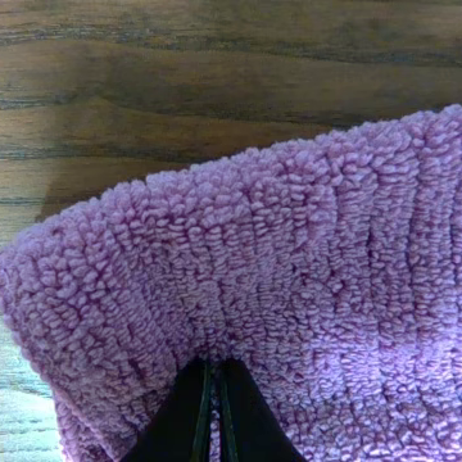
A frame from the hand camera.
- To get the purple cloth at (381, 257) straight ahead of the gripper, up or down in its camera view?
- Up.
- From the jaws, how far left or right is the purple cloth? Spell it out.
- Four centimetres to the right.
